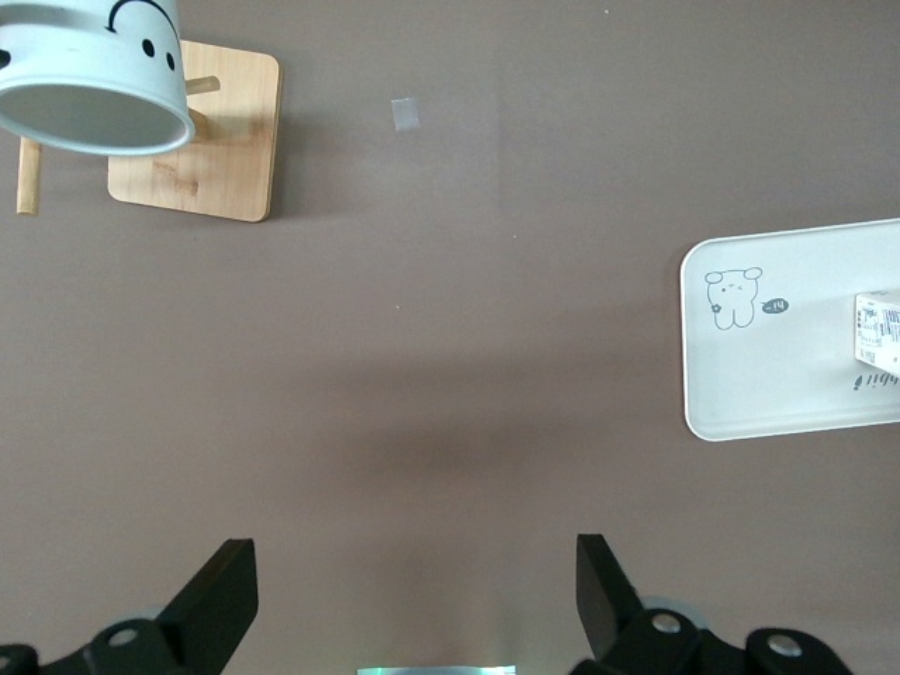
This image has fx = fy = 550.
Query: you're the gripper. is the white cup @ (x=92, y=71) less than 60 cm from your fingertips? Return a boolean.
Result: true
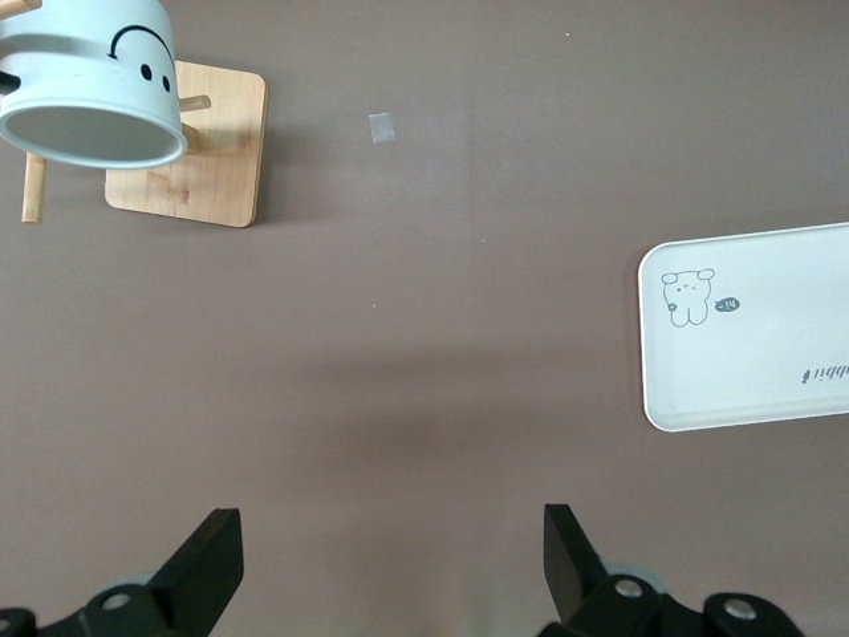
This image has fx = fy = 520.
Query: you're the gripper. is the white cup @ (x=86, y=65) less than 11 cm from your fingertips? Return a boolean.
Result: false
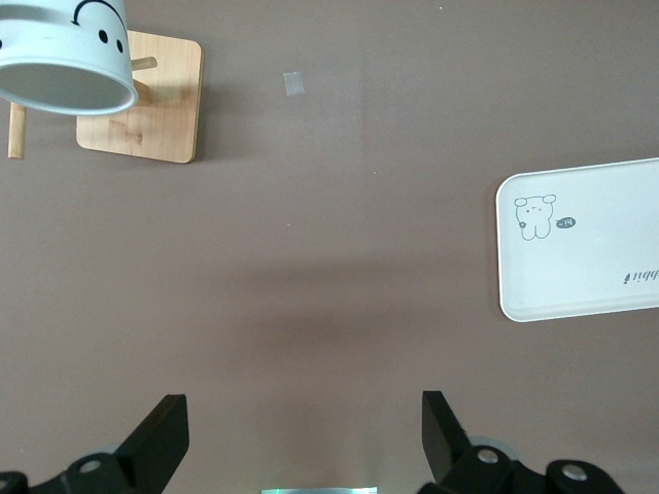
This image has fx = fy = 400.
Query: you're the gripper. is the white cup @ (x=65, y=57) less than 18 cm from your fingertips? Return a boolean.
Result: false
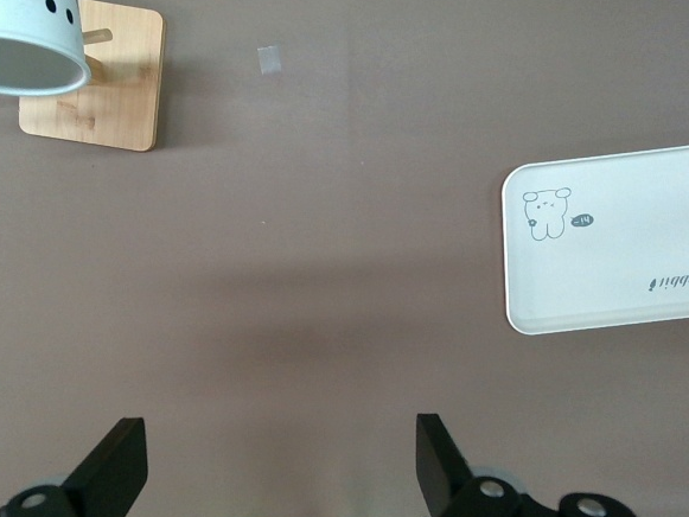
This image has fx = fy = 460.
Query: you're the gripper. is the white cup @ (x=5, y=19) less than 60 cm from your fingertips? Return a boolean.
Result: true
